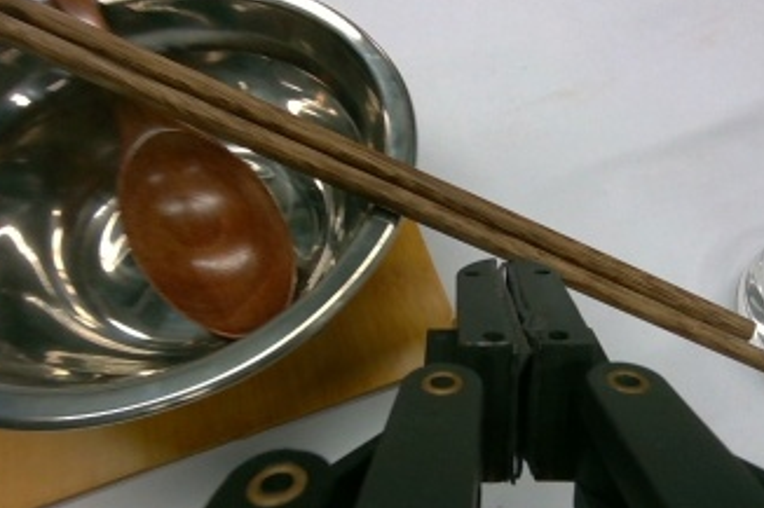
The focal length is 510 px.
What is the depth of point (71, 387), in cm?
9.8
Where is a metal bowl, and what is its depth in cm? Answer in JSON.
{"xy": [87, 357], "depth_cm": 13.2}
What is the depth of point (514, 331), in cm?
8.3
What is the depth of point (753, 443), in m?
0.149
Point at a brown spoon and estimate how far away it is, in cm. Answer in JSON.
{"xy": [205, 225], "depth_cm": 14.3}
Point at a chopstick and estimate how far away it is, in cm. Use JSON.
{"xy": [97, 57], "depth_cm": 12.9}
